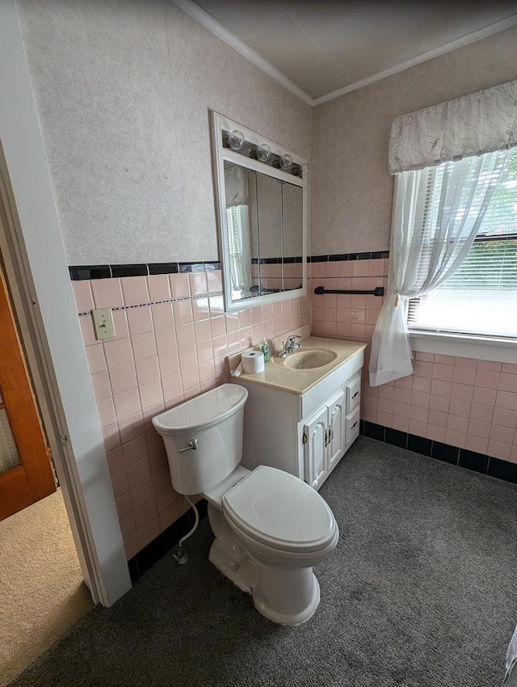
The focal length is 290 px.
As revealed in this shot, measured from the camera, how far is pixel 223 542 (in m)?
1.44

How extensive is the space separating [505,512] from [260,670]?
151 centimetres

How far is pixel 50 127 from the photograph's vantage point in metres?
0.93

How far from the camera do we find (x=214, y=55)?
54.3 inches

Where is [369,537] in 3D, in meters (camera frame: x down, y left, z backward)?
(1.01, -0.58, -1.53)

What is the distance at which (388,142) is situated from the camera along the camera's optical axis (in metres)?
1.81

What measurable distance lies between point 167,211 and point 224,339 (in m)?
0.69

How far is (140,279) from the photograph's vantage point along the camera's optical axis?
1203 millimetres

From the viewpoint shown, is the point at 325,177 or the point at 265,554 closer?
the point at 265,554

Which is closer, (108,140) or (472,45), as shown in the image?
(108,140)

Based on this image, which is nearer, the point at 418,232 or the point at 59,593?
the point at 59,593

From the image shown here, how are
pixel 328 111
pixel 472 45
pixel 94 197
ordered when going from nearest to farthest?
pixel 94 197
pixel 472 45
pixel 328 111

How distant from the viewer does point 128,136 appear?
1114 mm

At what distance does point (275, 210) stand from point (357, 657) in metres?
2.20

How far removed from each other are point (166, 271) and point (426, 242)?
5.08 ft

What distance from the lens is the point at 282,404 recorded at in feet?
4.87

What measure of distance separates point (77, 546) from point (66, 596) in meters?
0.30

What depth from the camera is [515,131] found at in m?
1.43

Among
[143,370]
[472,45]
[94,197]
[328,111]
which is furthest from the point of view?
[328,111]

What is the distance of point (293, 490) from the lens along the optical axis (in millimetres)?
1256

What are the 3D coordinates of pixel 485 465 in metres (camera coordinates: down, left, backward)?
(0.79, -1.47, -1.91)

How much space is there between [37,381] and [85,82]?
1041mm

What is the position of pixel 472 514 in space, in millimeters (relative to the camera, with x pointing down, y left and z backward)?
(952, -1195, -1639)
